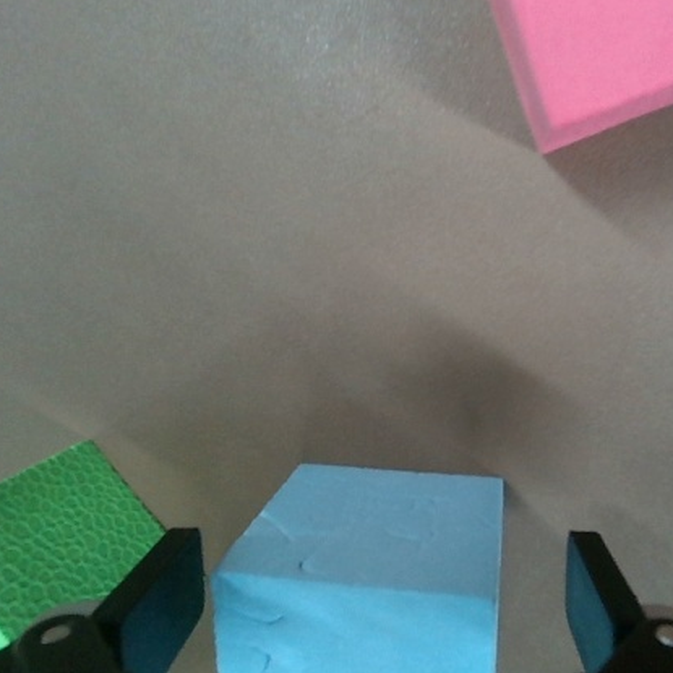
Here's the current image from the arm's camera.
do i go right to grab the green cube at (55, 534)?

no

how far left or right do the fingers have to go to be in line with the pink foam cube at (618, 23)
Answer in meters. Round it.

0.04m to the right

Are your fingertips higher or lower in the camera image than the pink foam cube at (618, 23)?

lower

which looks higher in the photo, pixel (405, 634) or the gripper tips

the gripper tips

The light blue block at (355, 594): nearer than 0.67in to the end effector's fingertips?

no

